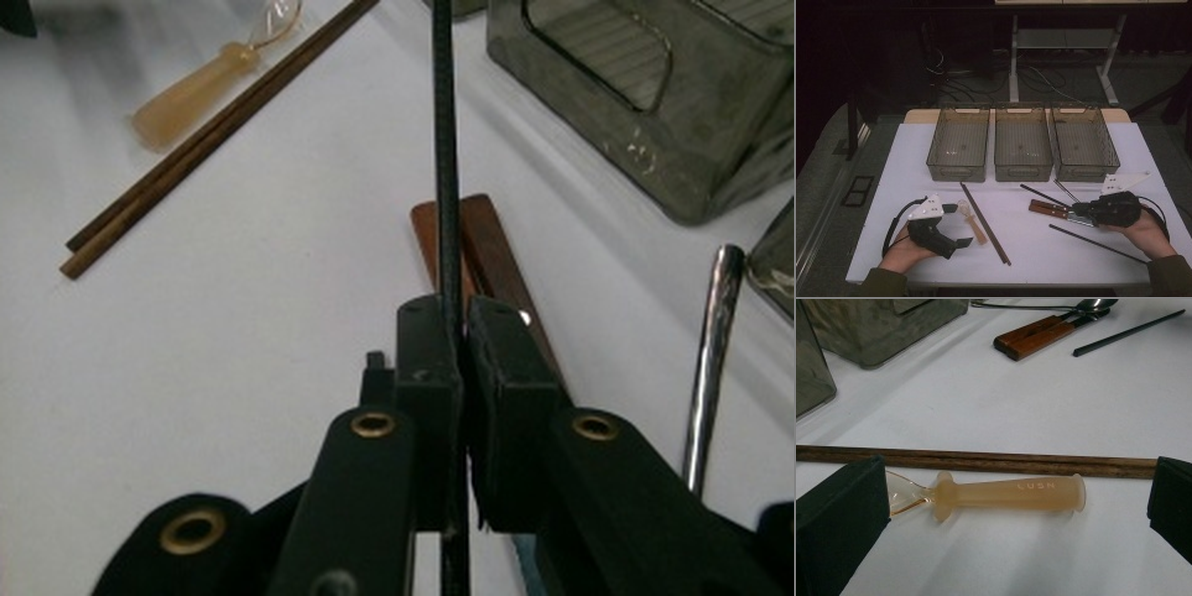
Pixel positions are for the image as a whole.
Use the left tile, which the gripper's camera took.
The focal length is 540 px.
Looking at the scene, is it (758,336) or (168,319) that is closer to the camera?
(758,336)

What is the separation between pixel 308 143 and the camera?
25.9cm

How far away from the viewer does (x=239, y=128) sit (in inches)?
10.66

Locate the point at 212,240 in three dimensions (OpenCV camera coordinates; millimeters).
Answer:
(-79, -25, 231)

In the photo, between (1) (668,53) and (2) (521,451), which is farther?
(1) (668,53)

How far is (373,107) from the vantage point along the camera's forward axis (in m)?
0.27

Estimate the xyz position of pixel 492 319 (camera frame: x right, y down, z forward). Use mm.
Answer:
(16, 4, 92)

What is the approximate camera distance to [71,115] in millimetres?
291

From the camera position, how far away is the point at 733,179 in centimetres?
19.2

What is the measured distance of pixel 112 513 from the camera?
0.560 ft

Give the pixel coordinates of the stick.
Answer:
[445,150]

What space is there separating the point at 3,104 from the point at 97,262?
0.488 feet

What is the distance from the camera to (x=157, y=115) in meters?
0.26

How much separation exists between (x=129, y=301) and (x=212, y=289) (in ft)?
0.11

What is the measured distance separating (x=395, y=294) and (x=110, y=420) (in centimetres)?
11.1

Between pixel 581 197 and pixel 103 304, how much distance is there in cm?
20.0

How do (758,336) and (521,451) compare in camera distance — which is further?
(758,336)

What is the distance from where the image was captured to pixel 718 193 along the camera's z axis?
0.19 meters
